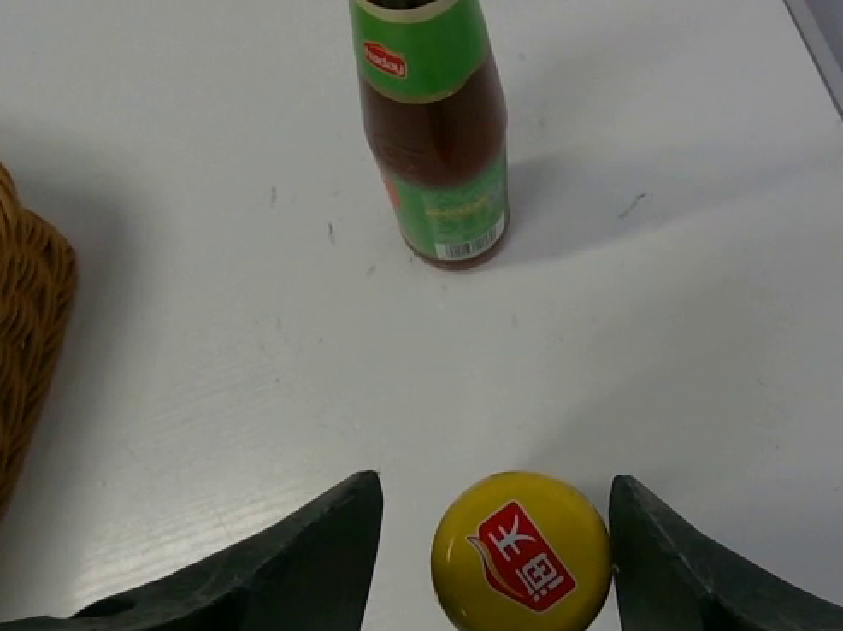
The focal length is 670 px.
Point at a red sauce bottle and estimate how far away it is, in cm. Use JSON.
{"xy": [428, 77], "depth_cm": 19.9}
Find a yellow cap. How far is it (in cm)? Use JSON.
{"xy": [520, 556], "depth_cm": 14.2}
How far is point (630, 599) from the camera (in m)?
0.12
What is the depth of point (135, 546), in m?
0.31
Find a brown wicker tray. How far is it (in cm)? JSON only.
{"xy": [14, 264], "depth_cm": 28.0}
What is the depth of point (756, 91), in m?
0.35
